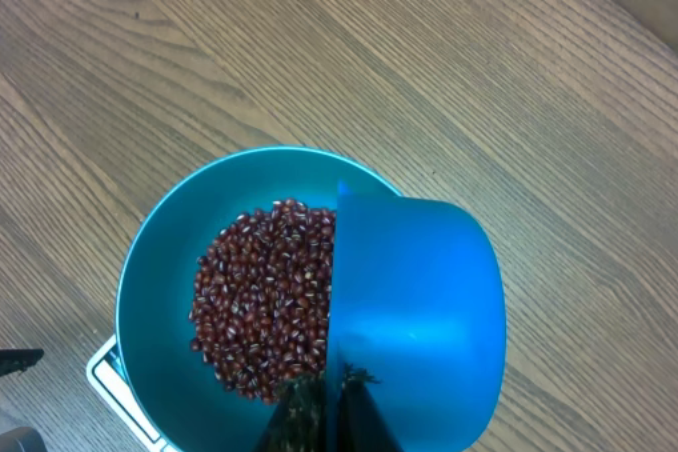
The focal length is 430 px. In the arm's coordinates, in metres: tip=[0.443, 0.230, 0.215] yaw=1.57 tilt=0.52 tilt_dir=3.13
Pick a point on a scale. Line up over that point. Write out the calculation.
Scale: at (104, 368)
Spot straight below the gripper: (337, 314)
Offset right in the picture ~ -0.162 m
Offset up in the picture ~ -0.037 m
Picture right, in the arm's axes = (cos(yaw), sin(yaw)) = (cos(1.57), sin(1.57)) = (0.001, 1.000)
Picture up, in the arm's axes = (-sin(yaw), cos(yaw)) = (-1.000, 0.001)
Move = offset right * picture right + offset up * picture up = -0.162 * (0.001, 1.000) + (-0.037) * (-1.000, 0.001) = (0.037, -0.162) m
New position = tip + move = (0.443, 0.230) + (0.037, -0.162) = (0.480, 0.068) m
Distance to move = sqrt(0.037**2 + (-0.162)**2) = 0.166 m
Lined up before the move (within 0.02 m)? 0.166 >= 0.02, so no
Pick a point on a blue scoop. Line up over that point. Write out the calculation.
Blue scoop: at (417, 300)
Spot straight below the gripper: (337, 314)
Offset right in the picture ~ 0.015 m
Offset up in the picture ~ 0.022 m
Picture right, in the arm's axes = (cos(yaw), sin(yaw)) = (cos(1.57), sin(1.57)) = (0.001, 1.000)
Picture up, in the arm's axes = (-sin(yaw), cos(yaw)) = (-1.000, 0.001)
Move = offset right * picture right + offset up * picture up = 0.015 * (0.001, 1.000) + 0.022 * (-1.000, 0.001) = (-0.022, 0.015) m
New position = tip + move = (0.443, 0.230) + (-0.022, 0.015) = (0.421, 0.245) m
Distance to move = sqrt((-0.022)**2 + 0.015**2) = 0.027 m
Lined up before the move (within 0.02 m)? 0.027 >= 0.02, so no
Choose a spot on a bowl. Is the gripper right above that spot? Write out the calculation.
Bowl: at (211, 422)
Spot straight below the gripper: (337, 314)
Offset right in the picture ~ -0.070 m
Offset up in the picture ~ -0.053 m
Picture right, in the arm's axes = (cos(yaw), sin(yaw)) = (cos(1.57), sin(1.57)) = (0.001, 1.000)
Picture up, in the arm's axes = (-sin(yaw), cos(yaw)) = (-1.000, 0.001)
Move = offset right * picture right + offset up * picture up = -0.070 * (0.001, 1.000) + (-0.053) * (-1.000, 0.001) = (0.053, -0.070) m
New position = tip + move = (0.443, 0.230) + (0.053, -0.070) = (0.496, 0.160) m
Distance to move = sqrt(0.053**2 + (-0.070)**2) = 0.088 m
Lined up (within 0.02 m)? 0.088 >= 0.02, so no
